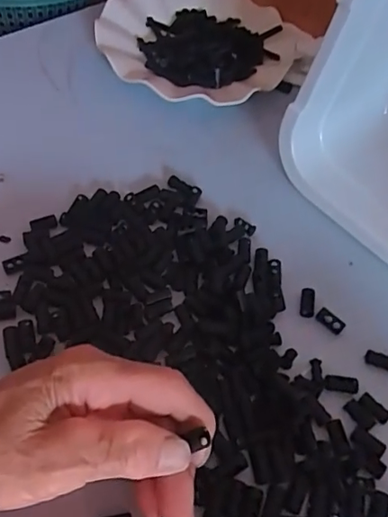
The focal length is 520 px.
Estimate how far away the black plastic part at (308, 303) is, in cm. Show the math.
Opposite edges: (307, 287), (306, 318)
Real size ≈ 2.0 cm
Size in the image = √((307 − 306)² + (318 − 287)²) = 31 px
Distance = focal length × real size ÷ size in the image = 520 × 2.0 ÷ 31 = 33.5 cm
